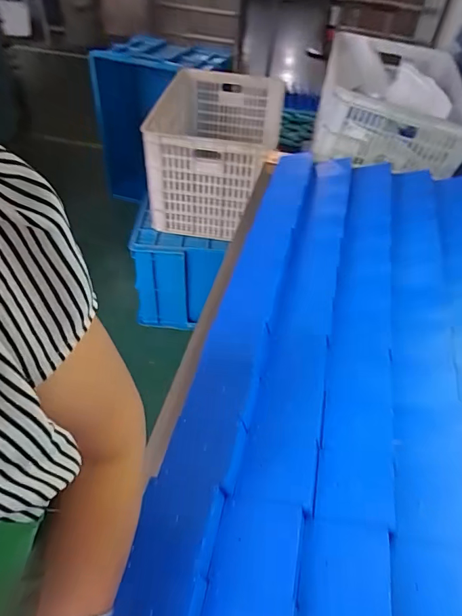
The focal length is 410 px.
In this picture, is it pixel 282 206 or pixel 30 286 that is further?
pixel 282 206

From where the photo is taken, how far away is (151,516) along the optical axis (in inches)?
18.99

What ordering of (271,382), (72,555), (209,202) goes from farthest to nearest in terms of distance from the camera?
(209,202), (271,382), (72,555)

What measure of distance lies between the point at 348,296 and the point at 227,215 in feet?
2.457

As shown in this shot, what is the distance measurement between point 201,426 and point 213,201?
95.0cm

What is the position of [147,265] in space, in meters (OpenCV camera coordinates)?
(-0.295, -0.152, 1.445)

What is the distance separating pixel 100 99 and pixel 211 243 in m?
0.968

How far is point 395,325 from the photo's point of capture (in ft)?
2.250

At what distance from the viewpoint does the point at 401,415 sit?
1.922 feet

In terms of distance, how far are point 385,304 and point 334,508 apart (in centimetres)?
36.5

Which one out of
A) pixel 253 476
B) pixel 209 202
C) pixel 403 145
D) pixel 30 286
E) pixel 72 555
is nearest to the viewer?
pixel 30 286

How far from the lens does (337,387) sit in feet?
2.001

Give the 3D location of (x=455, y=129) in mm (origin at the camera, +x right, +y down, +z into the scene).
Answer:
(603, -479, 1101)

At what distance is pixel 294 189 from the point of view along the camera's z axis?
95.9 cm

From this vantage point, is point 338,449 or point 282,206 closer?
point 338,449

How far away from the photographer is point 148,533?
46.8 cm

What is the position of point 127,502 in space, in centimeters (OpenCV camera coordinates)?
(-8.2, 15.4, 32.4)

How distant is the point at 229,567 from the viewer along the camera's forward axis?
1.482 feet

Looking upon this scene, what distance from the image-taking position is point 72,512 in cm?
31.9

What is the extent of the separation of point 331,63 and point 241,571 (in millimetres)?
1566

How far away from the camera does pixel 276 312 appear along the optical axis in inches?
28.06

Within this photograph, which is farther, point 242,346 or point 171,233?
point 171,233

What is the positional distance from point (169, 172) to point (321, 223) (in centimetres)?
63.0
